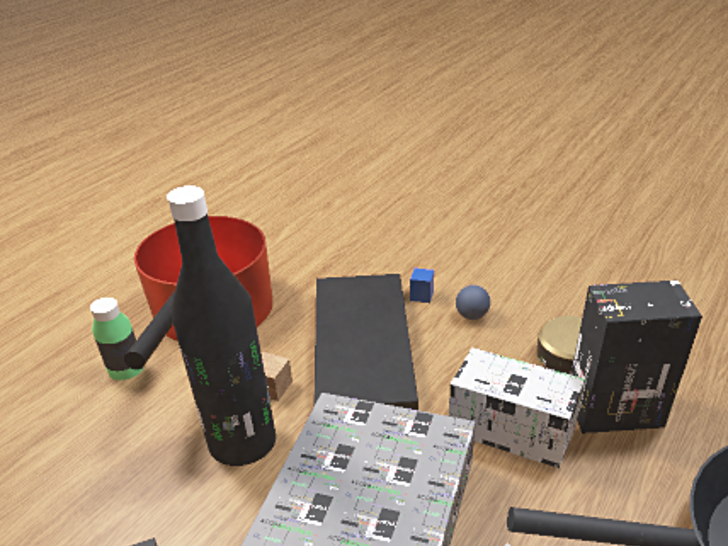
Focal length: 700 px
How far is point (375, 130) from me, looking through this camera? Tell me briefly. Somewhere near 1.480m.
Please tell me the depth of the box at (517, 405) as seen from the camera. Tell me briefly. Somewhere near 0.700m.
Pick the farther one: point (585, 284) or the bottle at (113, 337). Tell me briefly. The more distant is point (585, 284).
